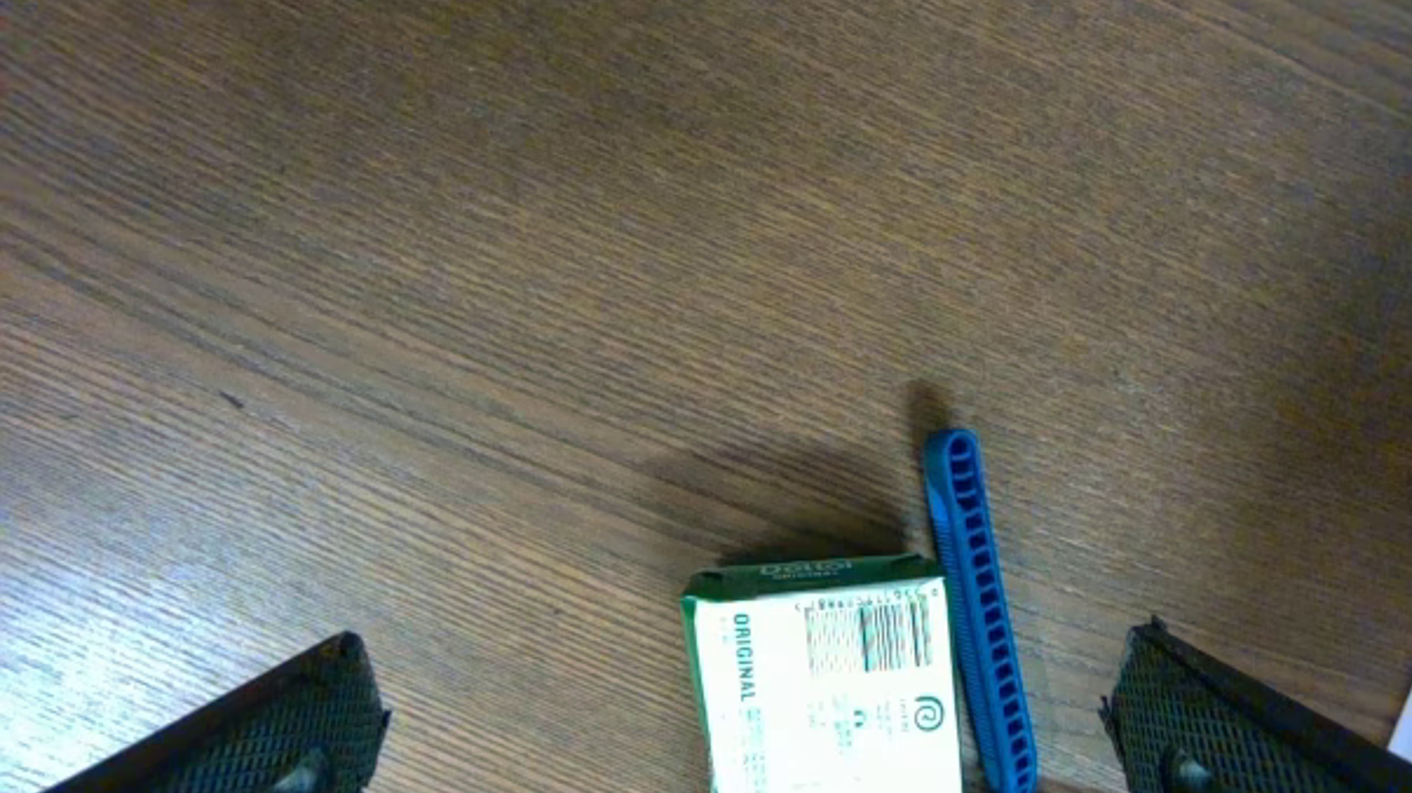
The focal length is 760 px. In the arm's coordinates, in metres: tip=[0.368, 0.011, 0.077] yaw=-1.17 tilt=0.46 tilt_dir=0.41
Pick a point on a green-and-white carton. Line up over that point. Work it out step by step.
Green-and-white carton: pixel (822, 660)
Where the gripper would land: (749, 552)
Gap right in the picture ≈ 0.015 m
Gap up in the picture ≈ -0.018 m
Picture right, in the arm's axes = (cos(yaw), sin(yaw)) = (cos(-1.17), sin(-1.17)) = (0.390, -0.921)
Picture up, in the arm's axes = (-sin(yaw), cos(yaw)) = (0.921, 0.390)
Move = gap right × picture right + gap up × picture up = 0.015 × (0.390, -0.921) + (-0.018) × (0.921, 0.390) = (-0.011, -0.021) m
New position = tip + move = (0.368, 0.011) + (-0.011, -0.021) = (0.357, -0.010) m
Distance to move = √((-0.011)² + (-0.021)²) = 0.024 m
Lined up before the move (within 0.02 m)? 0.024 ≥ 0.02, so no
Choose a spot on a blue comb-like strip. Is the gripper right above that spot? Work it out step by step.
Blue comb-like strip: pixel (951, 451)
Where the gripper would land: (749, 552)
Gap right in the picture ≈ 0.046 m
Gap up in the picture ≈ 0.024 m
Picture right, in the arm's axes = (cos(yaw), sin(yaw)) = (cos(-1.17), sin(-1.17)) = (0.390, -0.921)
Picture up, in the arm's axes = (-sin(yaw), cos(yaw)) = (0.921, 0.390)
Move = gap right × picture right + gap up × picture up = 0.046 × (0.390, -0.921) + 0.024 × (0.921, 0.390) = (0.040, -0.033) m
New position = tip + move = (0.368, 0.011) + (0.040, -0.033) = (0.408, -0.022) m
Distance to move = √(0.040² + (-0.033)²) = 0.052 m
Lined up (within 0.02 m)? 0.052 ≥ 0.02, so no
